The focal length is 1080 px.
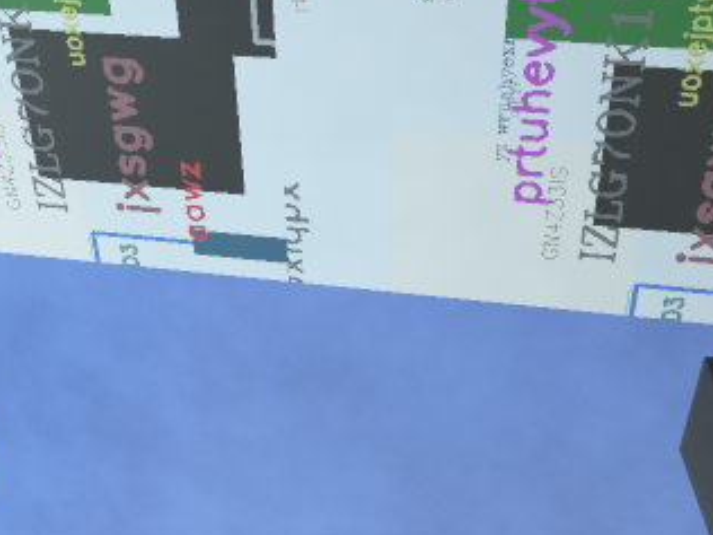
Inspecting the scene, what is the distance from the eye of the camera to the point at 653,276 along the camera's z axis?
30.5 cm

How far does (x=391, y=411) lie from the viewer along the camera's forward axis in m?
0.35

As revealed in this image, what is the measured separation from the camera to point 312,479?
378mm

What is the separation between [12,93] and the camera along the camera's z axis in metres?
0.31

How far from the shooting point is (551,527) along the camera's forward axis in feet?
1.21

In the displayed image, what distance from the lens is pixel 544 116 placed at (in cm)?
28.4
